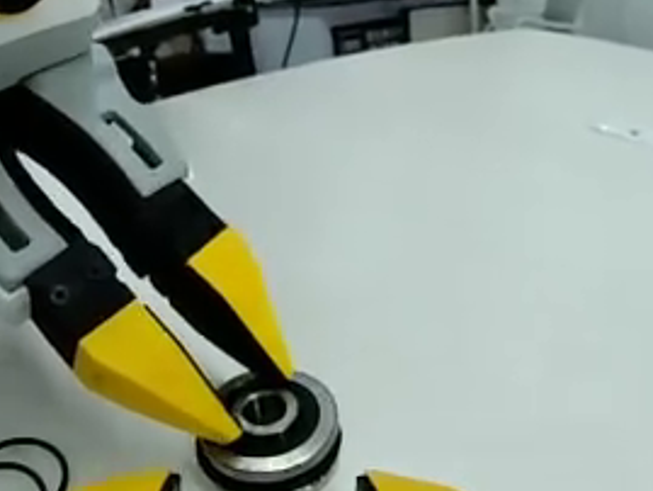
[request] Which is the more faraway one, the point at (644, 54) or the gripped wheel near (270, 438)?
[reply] the point at (644, 54)
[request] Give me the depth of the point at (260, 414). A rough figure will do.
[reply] approximately 6 inches
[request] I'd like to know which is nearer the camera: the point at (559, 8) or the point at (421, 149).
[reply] the point at (421, 149)
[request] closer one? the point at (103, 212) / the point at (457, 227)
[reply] the point at (103, 212)
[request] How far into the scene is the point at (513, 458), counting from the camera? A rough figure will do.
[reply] approximately 6 inches
